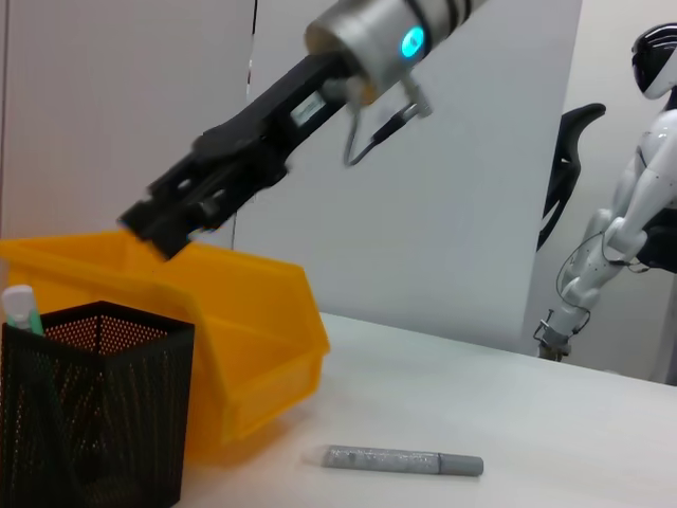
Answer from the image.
Let me know the depth of the grey art knife at pixel <402, 461>. Measure in cm. Digits only.

45.4

camera to the green-and-white glue stick at pixel <21, 307> distance pls
Measure in cm. Digits only.

33.8

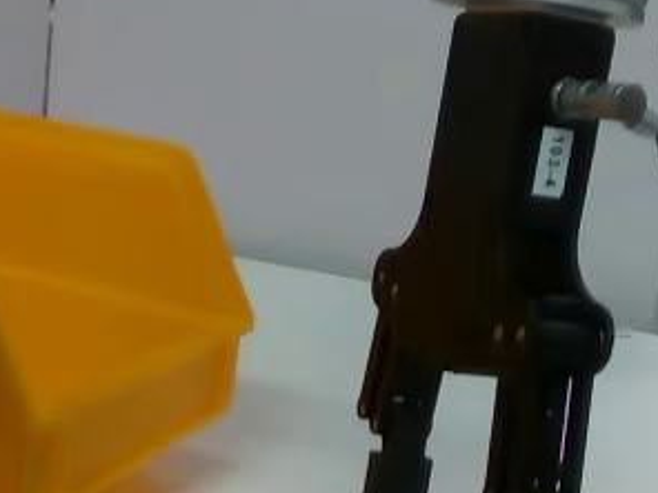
Let me know the depth of the spot at pixel <196, 38>. Measure in cm. Digits only.

84.8

camera to the spot at pixel <563, 318> distance pls
Measure in cm. Digits only.

32.1

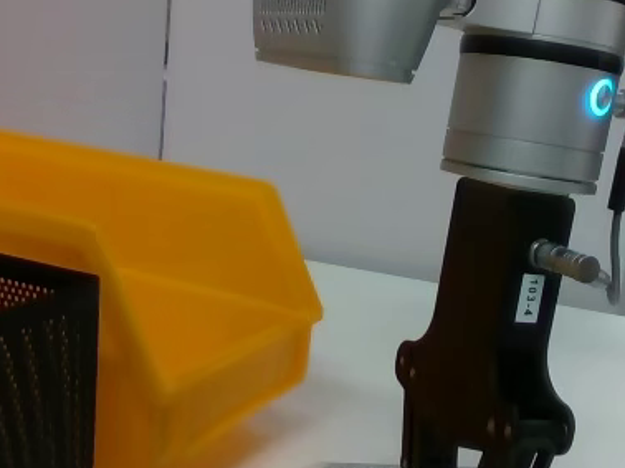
Let me know the depth of the spot at pixel <569, 162>. Measure in cm. Digits only.

29.9

camera to the spot at pixel <86, 391> distance pls
Measure in cm. Digits only.

35.8

